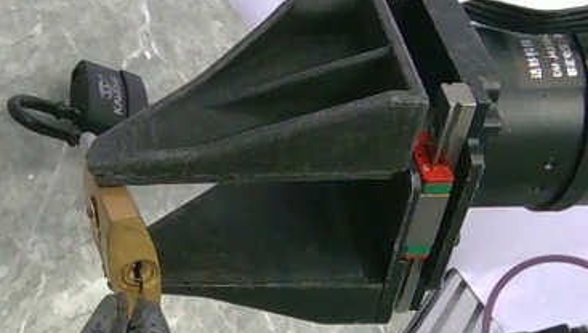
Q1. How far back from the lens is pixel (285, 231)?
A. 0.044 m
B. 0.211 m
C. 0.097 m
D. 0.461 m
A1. B. 0.211 m

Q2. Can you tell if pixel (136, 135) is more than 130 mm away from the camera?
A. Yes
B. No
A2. A. Yes

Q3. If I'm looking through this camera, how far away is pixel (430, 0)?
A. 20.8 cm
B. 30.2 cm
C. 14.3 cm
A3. A. 20.8 cm

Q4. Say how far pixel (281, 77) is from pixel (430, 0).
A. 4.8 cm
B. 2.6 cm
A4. A. 4.8 cm

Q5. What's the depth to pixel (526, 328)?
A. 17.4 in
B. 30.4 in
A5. B. 30.4 in

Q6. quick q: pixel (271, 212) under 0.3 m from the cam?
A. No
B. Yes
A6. B. Yes

